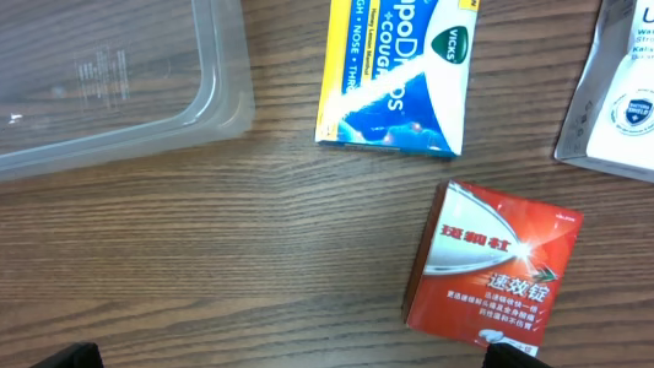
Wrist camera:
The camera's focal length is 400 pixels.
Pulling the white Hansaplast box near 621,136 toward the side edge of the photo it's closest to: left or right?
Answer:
right
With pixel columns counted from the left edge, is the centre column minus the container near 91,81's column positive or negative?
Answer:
positive
